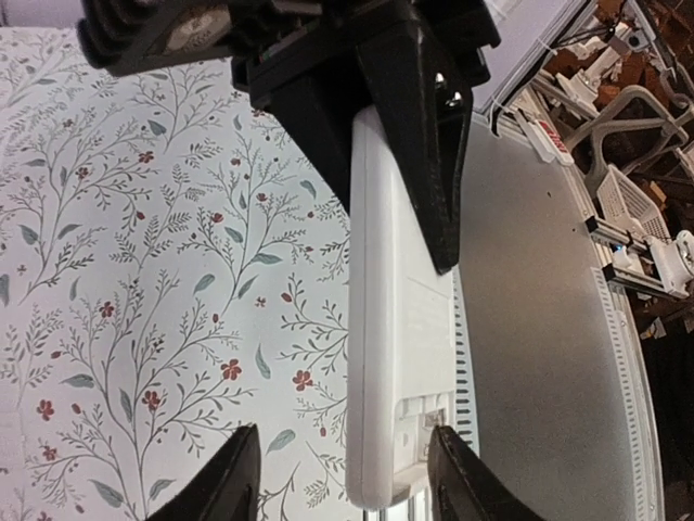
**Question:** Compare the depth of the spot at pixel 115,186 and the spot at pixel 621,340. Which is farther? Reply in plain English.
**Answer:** The spot at pixel 621,340 is the farther one.

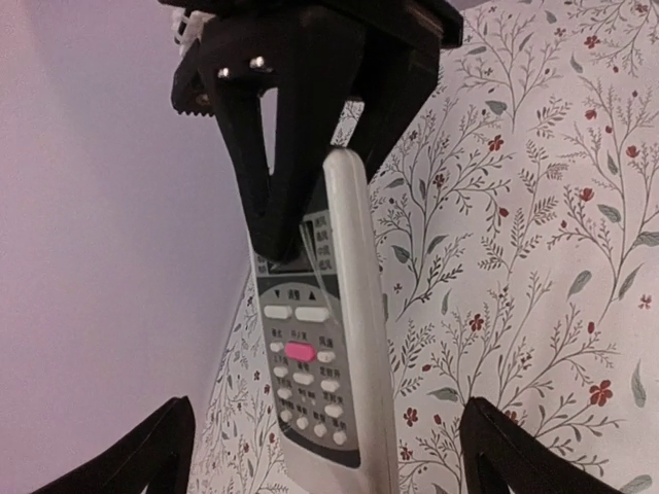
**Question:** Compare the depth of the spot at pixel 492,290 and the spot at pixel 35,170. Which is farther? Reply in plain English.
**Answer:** The spot at pixel 35,170 is the farther one.

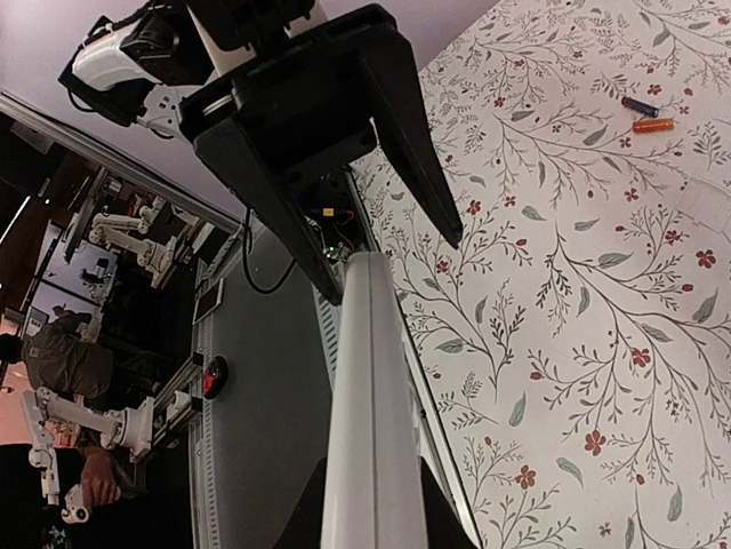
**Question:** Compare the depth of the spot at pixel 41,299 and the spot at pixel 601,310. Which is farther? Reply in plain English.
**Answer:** The spot at pixel 41,299 is the farther one.

